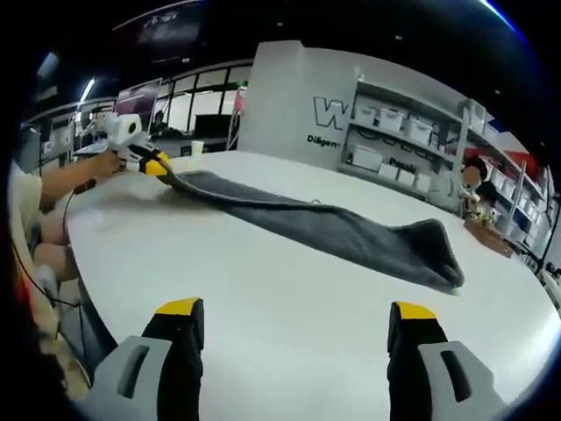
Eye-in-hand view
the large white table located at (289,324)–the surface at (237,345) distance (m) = 0.06
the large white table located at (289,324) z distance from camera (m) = 0.17
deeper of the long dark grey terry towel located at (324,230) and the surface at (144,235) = long dark grey terry towel located at (324,230)
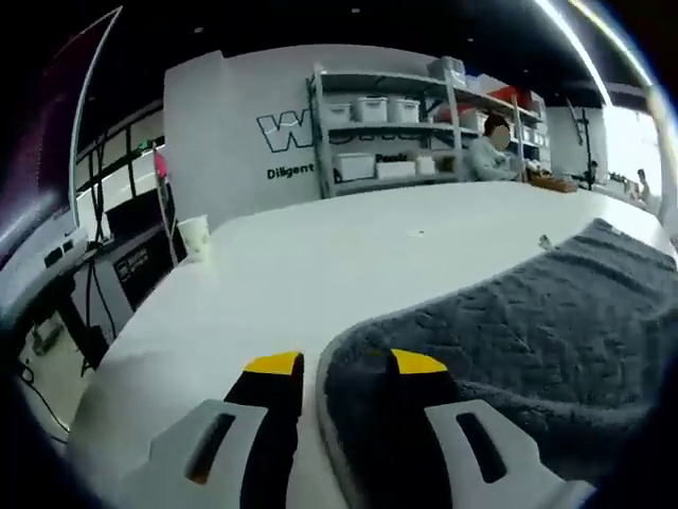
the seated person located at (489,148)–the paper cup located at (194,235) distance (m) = 1.84
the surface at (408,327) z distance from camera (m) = 0.16
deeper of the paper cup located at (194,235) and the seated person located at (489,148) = seated person
